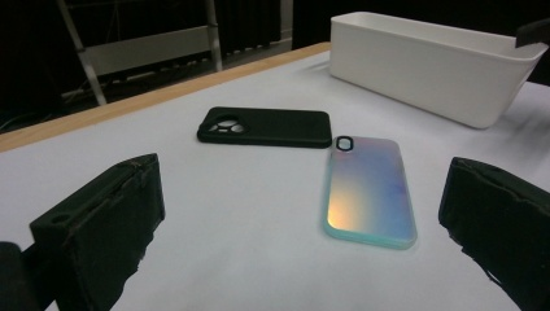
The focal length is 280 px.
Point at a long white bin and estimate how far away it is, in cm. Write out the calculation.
Position in the image: (433, 62)
Edge pixels: (329, 54), (521, 87)
Apparent span = √((521 - 329)² + (87 - 54)²) = 195 px
Actual span ≈ 26.4 cm
Distance = focal length × actual span / apparent span = 280 × 26.4 / 195 = 37.9 cm
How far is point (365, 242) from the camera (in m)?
0.228
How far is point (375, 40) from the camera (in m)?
0.409
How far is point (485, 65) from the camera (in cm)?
32.1
